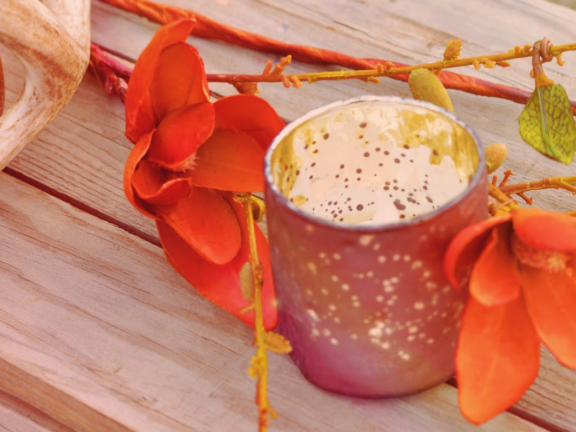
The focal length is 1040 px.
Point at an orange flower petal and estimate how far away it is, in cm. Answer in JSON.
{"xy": [495, 358], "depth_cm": 30.9}
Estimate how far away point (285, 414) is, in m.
0.35
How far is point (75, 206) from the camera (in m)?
0.43
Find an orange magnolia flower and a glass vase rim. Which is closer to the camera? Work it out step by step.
Orange magnolia flower: pixel (198, 168), depth ≈ 35.8 cm
Glass vase rim: pixel (371, 225), depth ≈ 29.8 cm
Depths: 29.8 < 35.8
Answer: glass vase rim
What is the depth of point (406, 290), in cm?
31.4
